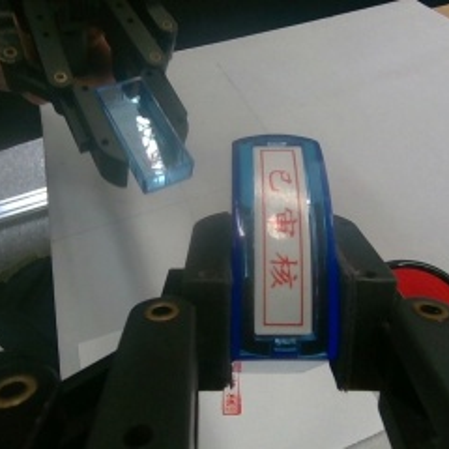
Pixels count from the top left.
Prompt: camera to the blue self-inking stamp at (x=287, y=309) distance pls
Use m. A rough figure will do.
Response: 0.08 m

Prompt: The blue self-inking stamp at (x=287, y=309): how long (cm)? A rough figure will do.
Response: 5 cm

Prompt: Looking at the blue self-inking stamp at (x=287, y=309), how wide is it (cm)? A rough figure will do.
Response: 2 cm

